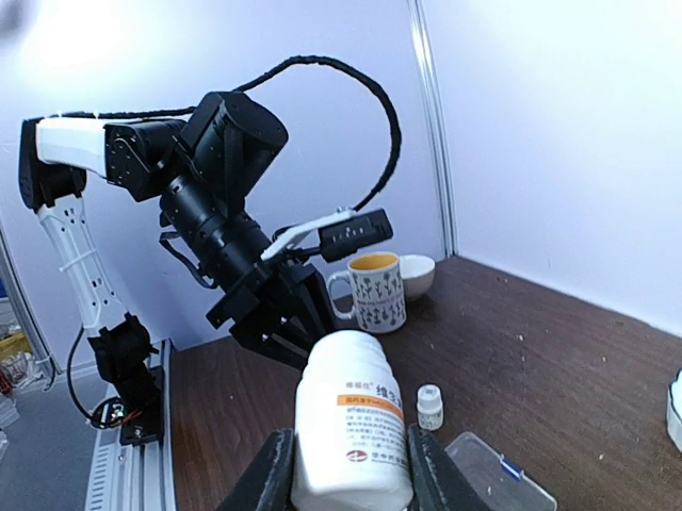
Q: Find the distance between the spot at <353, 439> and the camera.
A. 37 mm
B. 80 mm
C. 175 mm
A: B
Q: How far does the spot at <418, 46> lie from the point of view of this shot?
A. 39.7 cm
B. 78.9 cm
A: B
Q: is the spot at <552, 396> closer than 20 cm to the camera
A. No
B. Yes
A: A
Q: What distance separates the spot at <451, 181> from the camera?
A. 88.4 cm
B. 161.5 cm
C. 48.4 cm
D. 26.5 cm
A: A
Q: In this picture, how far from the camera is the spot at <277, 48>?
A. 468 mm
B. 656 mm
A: B
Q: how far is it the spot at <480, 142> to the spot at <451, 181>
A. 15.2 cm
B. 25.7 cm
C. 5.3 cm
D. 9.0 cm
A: A
